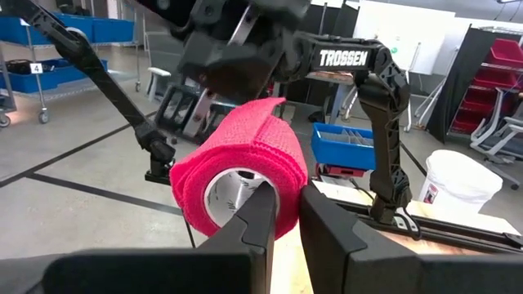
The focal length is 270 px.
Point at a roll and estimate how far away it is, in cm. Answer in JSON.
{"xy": [249, 154], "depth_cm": 9.6}
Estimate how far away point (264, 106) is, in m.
0.13
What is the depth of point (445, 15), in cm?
394.5
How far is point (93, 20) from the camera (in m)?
3.13
